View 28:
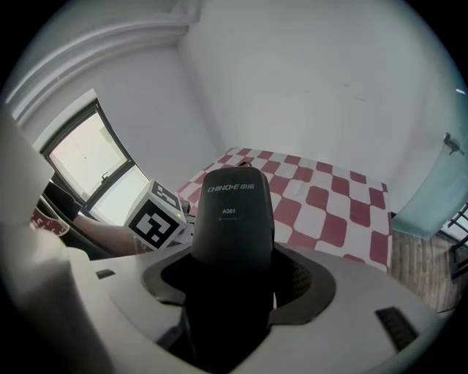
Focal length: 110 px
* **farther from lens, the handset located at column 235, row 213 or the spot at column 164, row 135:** The spot at column 164, row 135
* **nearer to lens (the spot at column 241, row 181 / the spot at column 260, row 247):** The spot at column 260, row 247
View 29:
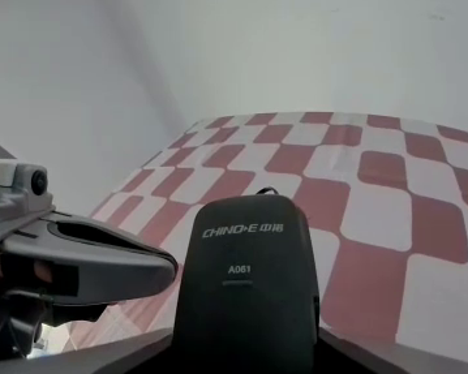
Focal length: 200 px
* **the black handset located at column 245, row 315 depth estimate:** 6.6 cm
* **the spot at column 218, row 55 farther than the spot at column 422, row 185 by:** 80.4 cm
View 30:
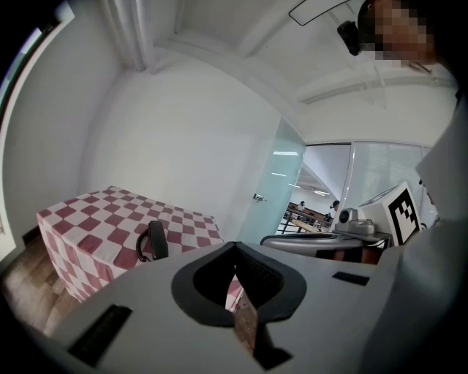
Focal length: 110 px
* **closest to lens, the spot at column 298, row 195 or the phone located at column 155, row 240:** The phone located at column 155, row 240
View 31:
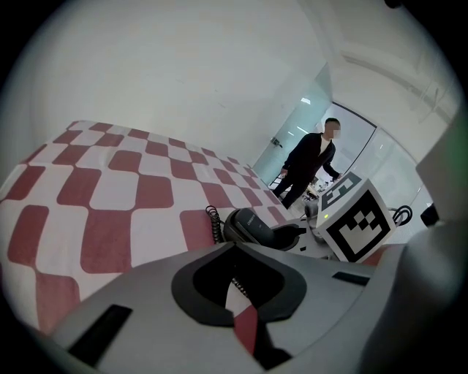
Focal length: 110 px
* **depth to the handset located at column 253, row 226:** 15.6 cm
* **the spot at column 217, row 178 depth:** 33.1 cm
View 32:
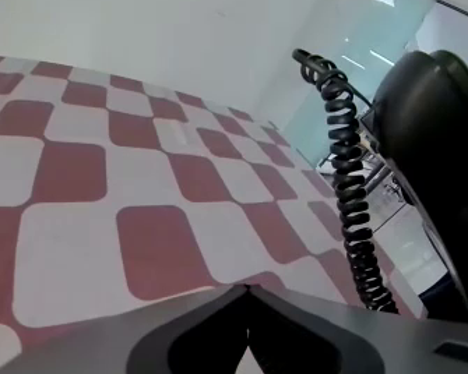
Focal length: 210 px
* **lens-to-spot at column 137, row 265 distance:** 14.3 cm
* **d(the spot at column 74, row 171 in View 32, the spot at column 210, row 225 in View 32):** 14.0 cm
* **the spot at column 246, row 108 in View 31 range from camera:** 93.8 cm
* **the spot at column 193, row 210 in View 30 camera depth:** 135.9 cm
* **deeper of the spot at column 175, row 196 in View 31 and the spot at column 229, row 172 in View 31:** The spot at column 229, row 172 in View 31
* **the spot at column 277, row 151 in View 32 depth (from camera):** 45.2 cm
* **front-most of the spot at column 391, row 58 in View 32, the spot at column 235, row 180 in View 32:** The spot at column 235, row 180 in View 32
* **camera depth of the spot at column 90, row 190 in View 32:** 16.7 cm
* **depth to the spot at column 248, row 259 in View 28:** 6.5 cm
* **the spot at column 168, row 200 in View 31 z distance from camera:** 17.9 cm
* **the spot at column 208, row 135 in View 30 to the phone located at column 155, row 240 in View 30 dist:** 127.1 cm
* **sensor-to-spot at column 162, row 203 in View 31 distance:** 16.7 cm
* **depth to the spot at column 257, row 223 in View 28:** 7.8 cm
